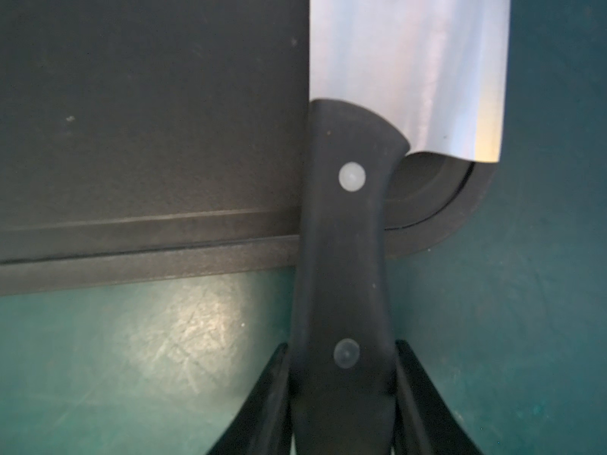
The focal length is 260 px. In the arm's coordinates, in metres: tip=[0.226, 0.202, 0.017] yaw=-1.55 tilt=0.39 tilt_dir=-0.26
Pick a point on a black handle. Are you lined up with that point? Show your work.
Black handle: at (342, 389)
Going straight down, the gripper lands at: (344, 370)
Gap right in the picture ≈ -0.003 m
Gap up in the picture ≈ 0.006 m, ignoring height (the point only appears below the landing spot because of the viewpoint)
Picture right, in the arm's axes = (cos(yaw), sin(yaw)) = (cos(-1.55), sin(-1.55)) = (0.021, -1.000)
Picture up, in the arm's axes = (-sin(yaw), cos(yaw)) = (1.000, 0.021)
Move = gap right × picture right + gap up × picture up = -0.003 × (0.021, -1.000) + 0.006 × (1.000, 0.021) = (0.006, 0.003) m
Goal = tip + move = (0.226, 0.202) + (0.006, 0.003) = (0.232, 0.205) m
Distance to move = √(0.006² + 0.003²) = 0.007 m
Lined up (within 0.02 m)? 0.007 < 0.02, so yes
